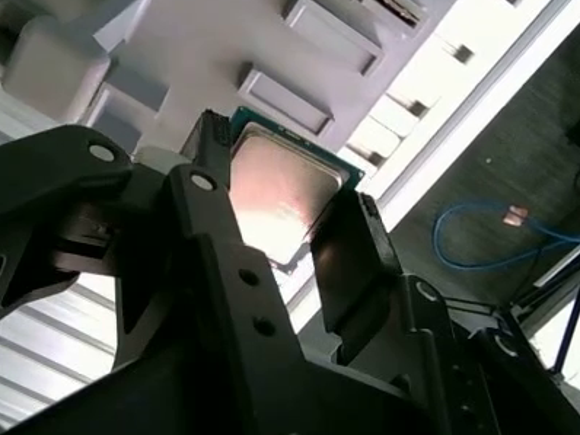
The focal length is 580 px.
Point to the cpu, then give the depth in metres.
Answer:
[277,184], 0.149 metres

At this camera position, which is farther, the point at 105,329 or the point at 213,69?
the point at 105,329

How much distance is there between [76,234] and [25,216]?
0.018m

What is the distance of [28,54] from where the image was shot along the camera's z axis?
186mm

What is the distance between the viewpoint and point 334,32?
315 millimetres

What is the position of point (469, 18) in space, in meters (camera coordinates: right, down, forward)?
(0.100, -0.112, 0.332)

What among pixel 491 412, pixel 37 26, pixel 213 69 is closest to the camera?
pixel 491 412

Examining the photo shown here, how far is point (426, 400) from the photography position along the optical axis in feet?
0.292

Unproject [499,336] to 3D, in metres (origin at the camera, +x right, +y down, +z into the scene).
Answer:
(0.042, 0.024, 0.119)

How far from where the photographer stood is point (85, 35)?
0.197 meters

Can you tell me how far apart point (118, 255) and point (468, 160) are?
4.233ft

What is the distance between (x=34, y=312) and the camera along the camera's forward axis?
418 mm

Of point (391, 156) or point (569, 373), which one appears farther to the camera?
point (569, 373)

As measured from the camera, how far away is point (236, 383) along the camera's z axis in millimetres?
69

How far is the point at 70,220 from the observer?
0.330 feet

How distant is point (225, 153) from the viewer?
12.9cm

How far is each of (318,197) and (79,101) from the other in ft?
0.327

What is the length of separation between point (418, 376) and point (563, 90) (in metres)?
1.302
